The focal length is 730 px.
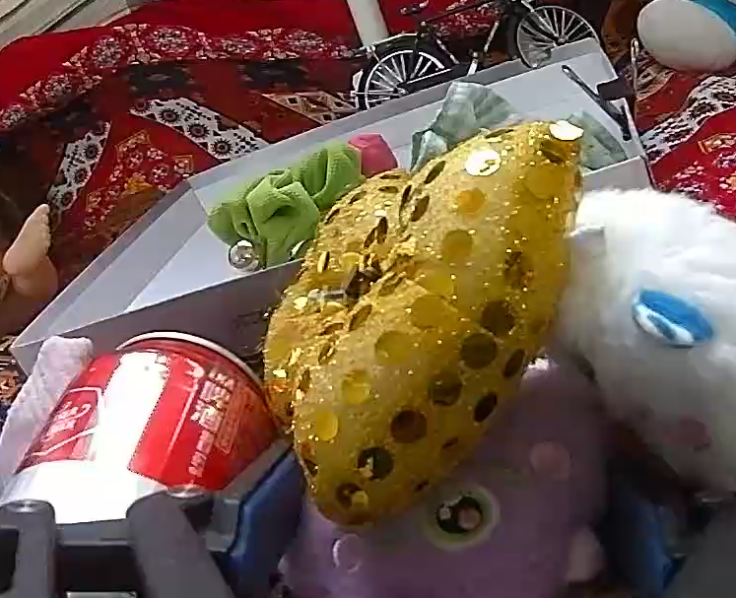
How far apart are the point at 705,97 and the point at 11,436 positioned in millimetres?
339

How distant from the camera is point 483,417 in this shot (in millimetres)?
108

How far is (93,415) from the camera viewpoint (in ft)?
0.53

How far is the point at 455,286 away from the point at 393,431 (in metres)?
0.02

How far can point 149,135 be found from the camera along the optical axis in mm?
550

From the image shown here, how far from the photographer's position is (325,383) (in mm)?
112

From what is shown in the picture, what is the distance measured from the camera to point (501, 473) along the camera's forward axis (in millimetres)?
112

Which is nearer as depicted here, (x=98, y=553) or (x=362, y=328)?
(x=98, y=553)

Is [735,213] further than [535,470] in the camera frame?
Yes

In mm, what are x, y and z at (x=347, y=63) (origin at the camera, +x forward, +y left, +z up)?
(530, 18, 175)

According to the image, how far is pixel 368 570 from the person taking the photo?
0.11 metres

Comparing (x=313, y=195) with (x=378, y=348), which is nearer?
(x=378, y=348)

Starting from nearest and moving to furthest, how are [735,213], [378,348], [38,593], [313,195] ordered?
[38,593] → [378,348] → [735,213] → [313,195]

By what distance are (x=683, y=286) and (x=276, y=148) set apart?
0.40 metres

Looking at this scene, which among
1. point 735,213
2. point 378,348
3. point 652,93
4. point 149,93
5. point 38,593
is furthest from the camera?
point 149,93

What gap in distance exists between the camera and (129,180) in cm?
55.7

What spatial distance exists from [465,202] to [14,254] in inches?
15.12

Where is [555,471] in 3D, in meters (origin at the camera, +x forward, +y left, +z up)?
(0.111, -0.029, -0.027)

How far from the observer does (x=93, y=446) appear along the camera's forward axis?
0.15 meters

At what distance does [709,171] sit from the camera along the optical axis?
272mm

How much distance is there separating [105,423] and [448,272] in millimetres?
92

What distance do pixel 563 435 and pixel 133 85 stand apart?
0.50 m

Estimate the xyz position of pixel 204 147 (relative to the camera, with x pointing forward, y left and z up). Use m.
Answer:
(0.551, 0.128, 0.116)
